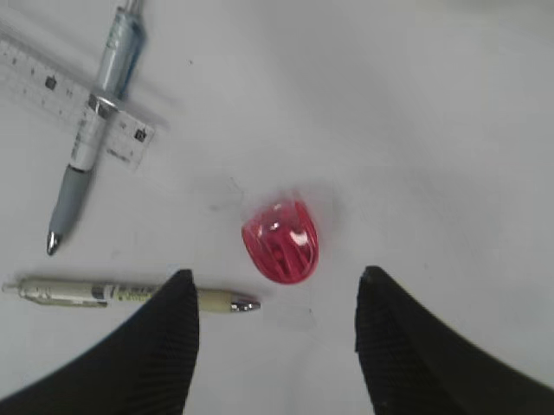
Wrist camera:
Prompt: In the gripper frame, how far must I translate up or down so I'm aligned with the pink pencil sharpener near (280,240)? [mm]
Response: down 44

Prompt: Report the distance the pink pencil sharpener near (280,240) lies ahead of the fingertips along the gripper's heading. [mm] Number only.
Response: 94

